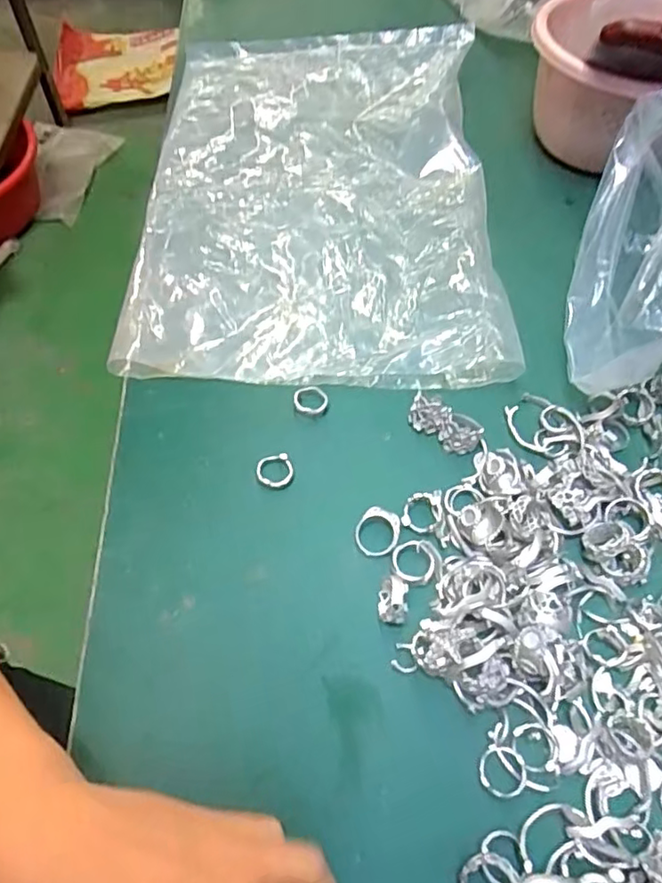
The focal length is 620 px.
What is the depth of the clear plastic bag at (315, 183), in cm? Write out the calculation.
Opposite edges: (108, 356), (524, 356)
True span ~ 31.0 cm
Span in the image = 524 - 108 = 416 px
Distance = focal length * true span / span in the image = 620 * 31.0 / 416 = 46.2 cm
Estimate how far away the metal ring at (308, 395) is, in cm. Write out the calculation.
Opposite edges: (292, 401), (328, 401)
True span ~ 2.1 cm
Span in the image = 328 - 292 = 36 px
Distance = focal length * true span / span in the image = 620 * 2.1 / 36 = 36.2 cm
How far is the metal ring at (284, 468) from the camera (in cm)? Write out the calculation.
Opposite edges: (255, 471), (295, 471)
True span ~ 2.2 cm
Span in the image = 295 - 255 = 40 px
Distance = focal length * true span / span in the image = 620 * 2.2 / 40 = 34.1 cm
